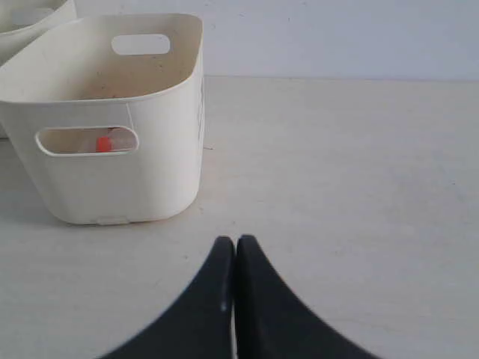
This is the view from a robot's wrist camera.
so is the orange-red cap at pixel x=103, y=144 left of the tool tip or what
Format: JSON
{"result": true}
